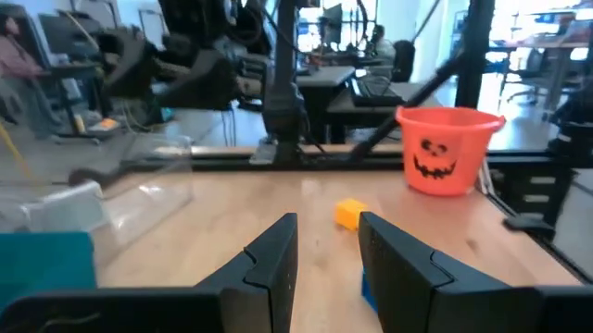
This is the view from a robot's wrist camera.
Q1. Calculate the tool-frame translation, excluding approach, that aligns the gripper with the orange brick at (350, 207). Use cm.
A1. The gripper should go 6.4 centimeters right and 14.7 centimeters down.

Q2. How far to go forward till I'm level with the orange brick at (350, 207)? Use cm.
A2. Estimated 29.8 centimeters.

